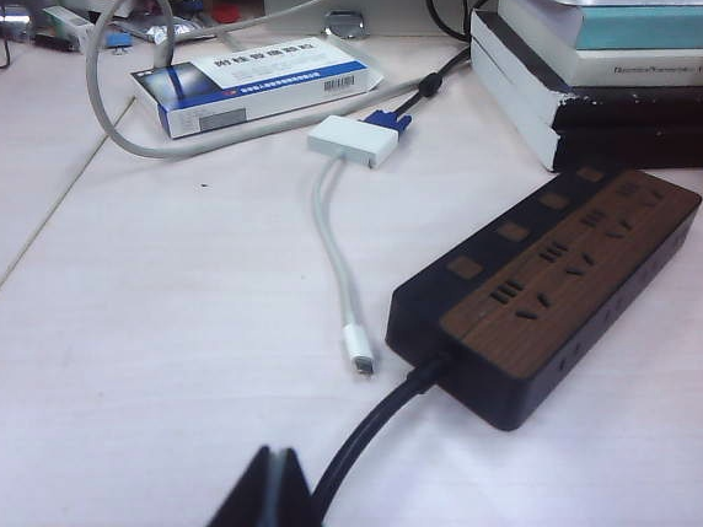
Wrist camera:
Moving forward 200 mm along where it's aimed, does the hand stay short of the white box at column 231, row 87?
Yes.
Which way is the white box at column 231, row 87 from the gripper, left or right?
Left.
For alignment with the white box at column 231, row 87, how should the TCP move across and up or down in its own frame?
Left 77 mm and down 38 mm.
